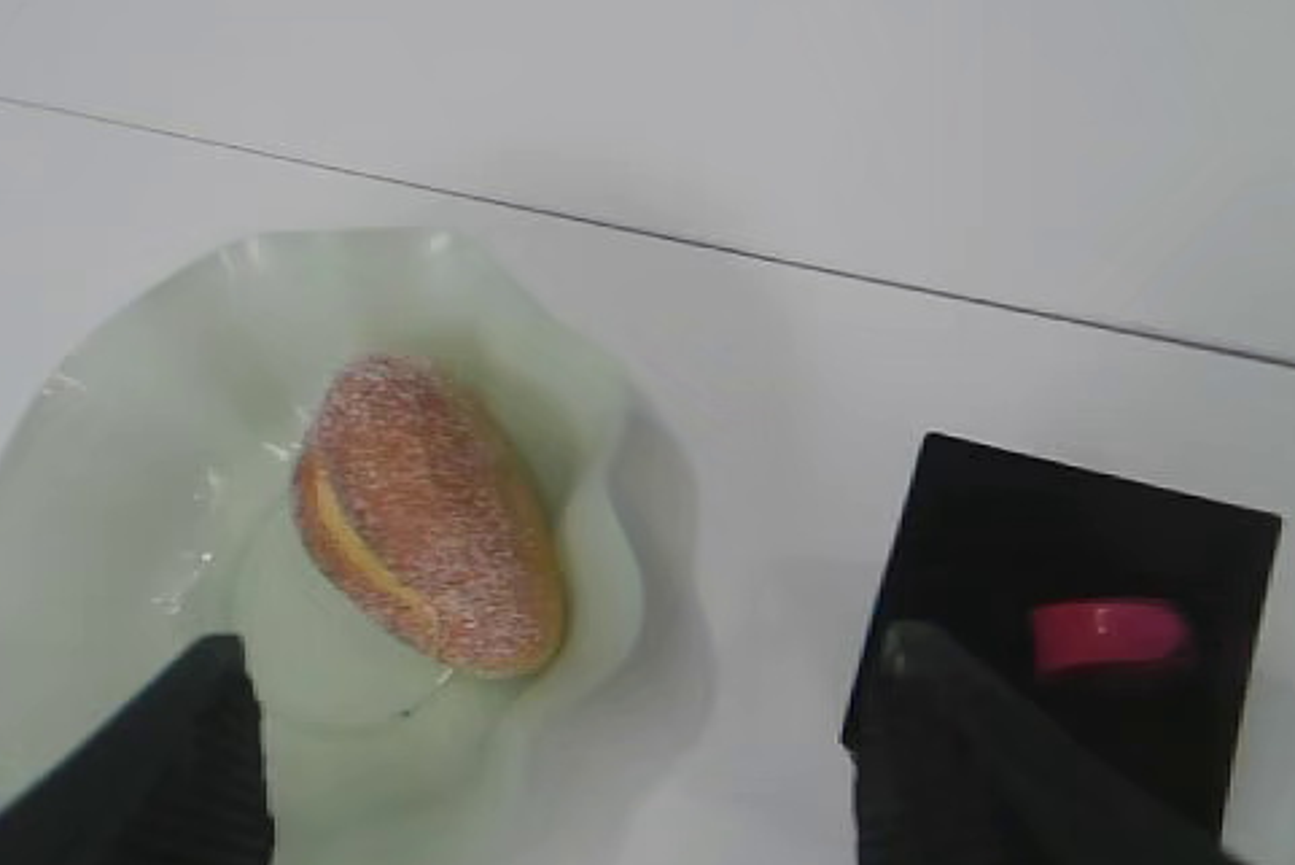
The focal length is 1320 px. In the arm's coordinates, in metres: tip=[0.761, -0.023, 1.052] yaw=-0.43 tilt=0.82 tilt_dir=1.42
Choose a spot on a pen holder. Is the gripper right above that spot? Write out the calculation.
Pen holder: pixel (1072, 607)
Where the gripper would land: (811, 809)
Offset right in the image ≈ 0.065 m
Offset up in the image ≈ 0.033 m
Image right, in the arm's axes = (cos(yaw), sin(yaw)) = (cos(-0.43), sin(-0.43)) = (0.909, -0.417)
Image up, in the arm's axes = (-sin(yaw), cos(yaw)) = (0.417, 0.909)
Move = offset right × image right + offset up × image up = 0.065 × (0.909, -0.417) + 0.033 × (0.417, 0.909) = (0.073, 0.003) m
New position = tip + move = (0.761, -0.023) + (0.073, 0.003) = (0.834, -0.020) m
Distance to move = √(0.073² + 0.003²) = 0.073 m
Lined up (within 0.02 m)? 0.073 ≥ 0.02, so no
